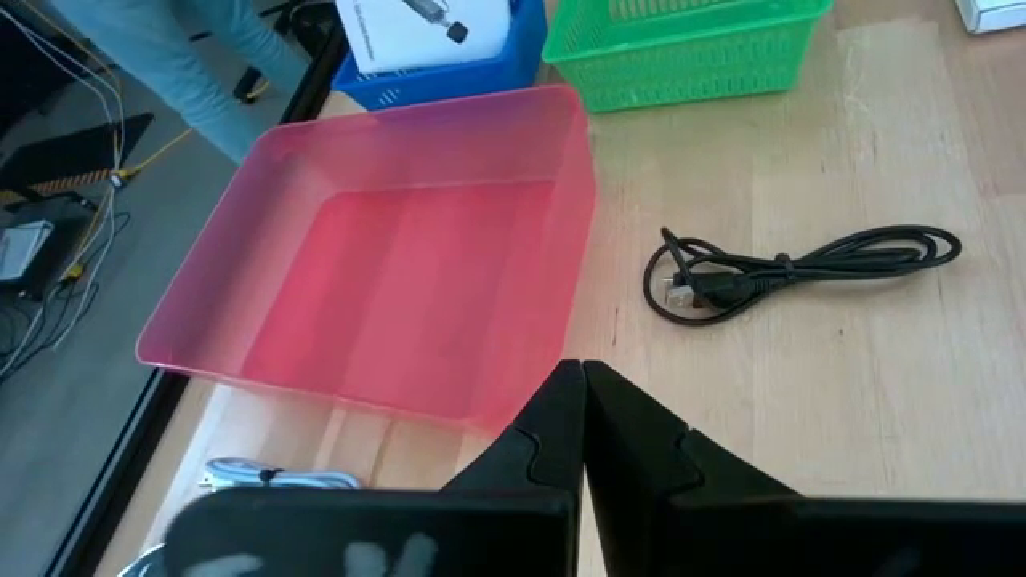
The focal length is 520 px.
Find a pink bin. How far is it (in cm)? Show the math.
Location: (372, 287)
Opposite edges: (342, 398), (396, 110)
Span in pixels = √((396 − 342)² + (398 − 110)²) = 293 px
Physical span ≈ 18.9 cm
Distance = focal length × physical span ÷ span in pixels = 520 × 18.9 ÷ 293 = 33.5 cm
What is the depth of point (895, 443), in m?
0.203
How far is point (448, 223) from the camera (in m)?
0.359
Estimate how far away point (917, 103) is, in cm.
27.0
